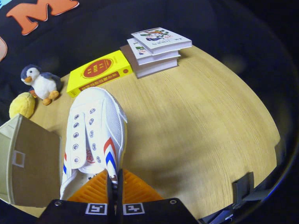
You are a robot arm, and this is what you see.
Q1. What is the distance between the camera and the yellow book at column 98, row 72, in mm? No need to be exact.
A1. The camera is separated from the yellow book at column 98, row 72 by 421 millimetres.

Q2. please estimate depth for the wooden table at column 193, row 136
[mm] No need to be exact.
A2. The distance from the camera to the wooden table at column 193, row 136 is 261 millimetres.

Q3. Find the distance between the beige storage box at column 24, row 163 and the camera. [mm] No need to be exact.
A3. Measured from the camera, the beige storage box at column 24, row 163 is 146 millimetres away.

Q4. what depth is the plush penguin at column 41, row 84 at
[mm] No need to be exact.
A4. The depth of the plush penguin at column 41, row 84 is 381 millimetres.

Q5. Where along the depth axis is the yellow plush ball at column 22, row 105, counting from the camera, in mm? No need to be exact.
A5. The depth of the yellow plush ball at column 22, row 105 is 358 millimetres.

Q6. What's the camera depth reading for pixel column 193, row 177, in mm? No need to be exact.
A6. The camera is separated from pixel column 193, row 177 by 206 millimetres.

